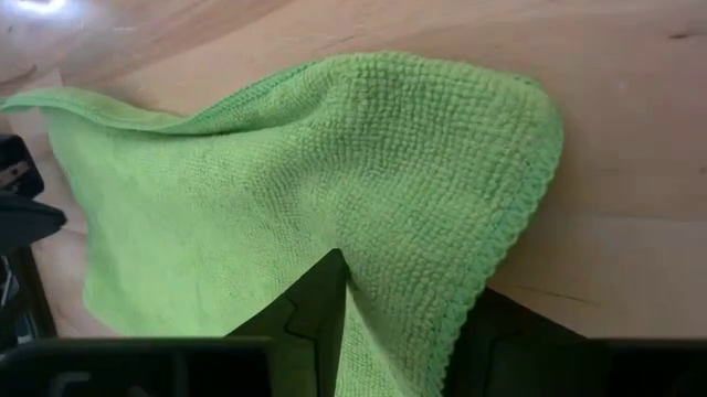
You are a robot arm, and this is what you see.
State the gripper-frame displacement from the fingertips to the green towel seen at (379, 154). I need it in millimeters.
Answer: The green towel is 3 mm left, 33 mm up and 2 mm forward.
